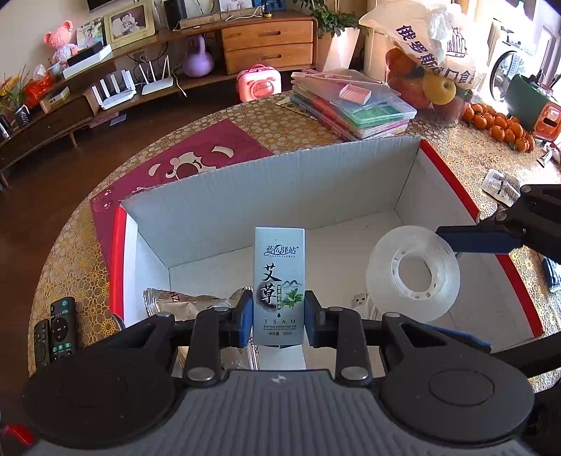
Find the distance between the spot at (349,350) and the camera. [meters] about 0.070 m
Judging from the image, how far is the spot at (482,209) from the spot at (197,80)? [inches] about 58.9 in
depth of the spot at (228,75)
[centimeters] about 126.8 cm
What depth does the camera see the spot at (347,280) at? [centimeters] about 25.3 cm
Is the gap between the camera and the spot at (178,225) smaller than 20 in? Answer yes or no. yes
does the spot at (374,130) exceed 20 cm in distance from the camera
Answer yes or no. yes
